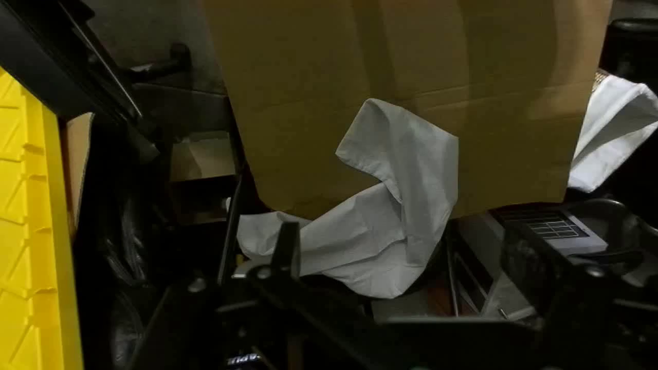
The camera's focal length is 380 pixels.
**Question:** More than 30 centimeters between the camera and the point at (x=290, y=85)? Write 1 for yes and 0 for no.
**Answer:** 1

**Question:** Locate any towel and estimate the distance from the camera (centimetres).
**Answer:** (x=419, y=190), 63.1 centimeters

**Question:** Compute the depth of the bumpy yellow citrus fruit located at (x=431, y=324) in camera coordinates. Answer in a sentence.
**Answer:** I can't spot any bumpy yellow citrus fruit.

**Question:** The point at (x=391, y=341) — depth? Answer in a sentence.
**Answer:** The camera is 7.8 centimeters from the point at (x=391, y=341).

